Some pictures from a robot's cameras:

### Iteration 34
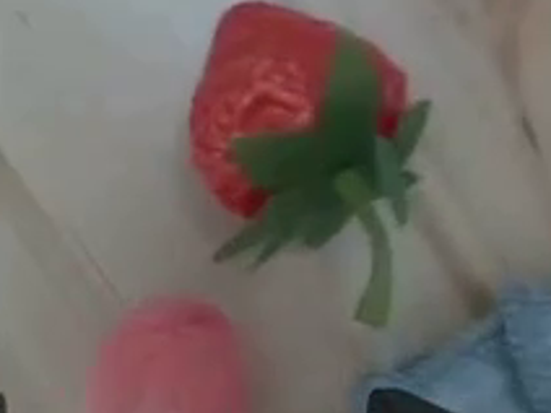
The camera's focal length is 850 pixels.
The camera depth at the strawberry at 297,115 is 4.8 inches.

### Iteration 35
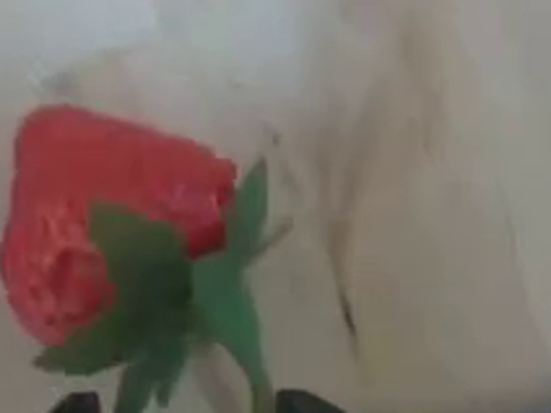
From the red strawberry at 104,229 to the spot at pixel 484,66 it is 2.6 inches.

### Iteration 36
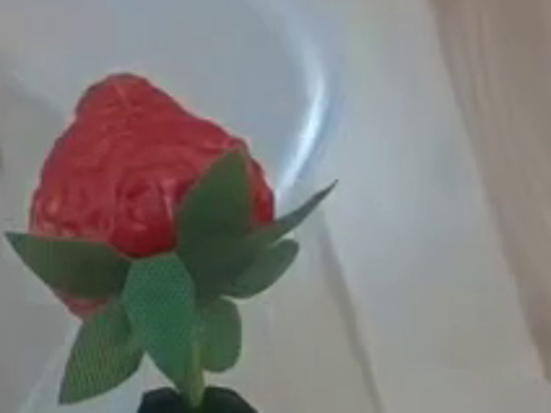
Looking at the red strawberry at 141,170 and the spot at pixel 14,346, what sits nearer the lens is the red strawberry at 141,170.
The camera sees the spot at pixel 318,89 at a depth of 9.1 inches.

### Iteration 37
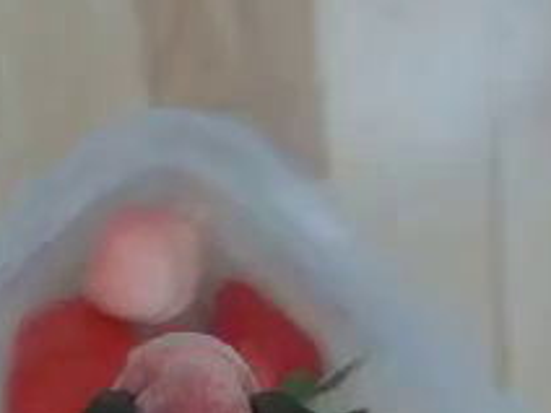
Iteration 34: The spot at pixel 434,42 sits 6.0 inches from the camera.

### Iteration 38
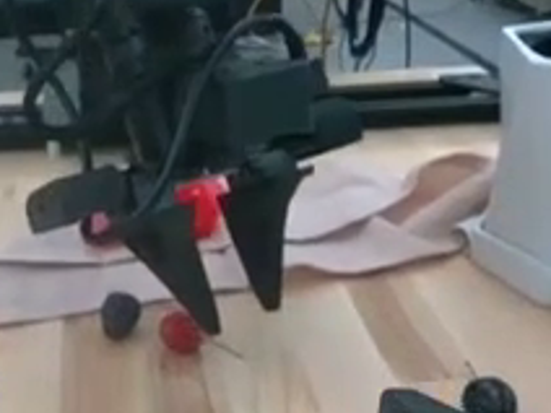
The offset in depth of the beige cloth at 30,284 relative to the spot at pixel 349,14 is -49.1 inches.

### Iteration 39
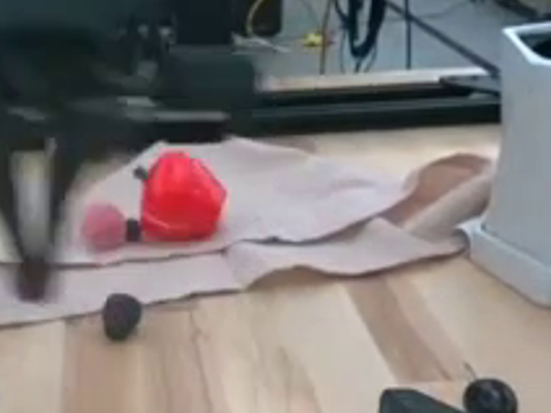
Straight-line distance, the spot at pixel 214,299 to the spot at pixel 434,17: 187.7 inches.
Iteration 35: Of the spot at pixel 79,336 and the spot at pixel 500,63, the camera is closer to the spot at pixel 79,336.
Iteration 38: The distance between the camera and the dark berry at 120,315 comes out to 18.8 inches.
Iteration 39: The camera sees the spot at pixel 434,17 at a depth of 199.8 inches.
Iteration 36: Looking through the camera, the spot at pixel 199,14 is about 8.9 inches away.
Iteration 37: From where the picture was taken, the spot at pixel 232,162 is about 8.9 inches away.
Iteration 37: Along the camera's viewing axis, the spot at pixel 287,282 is 9.1 inches out.
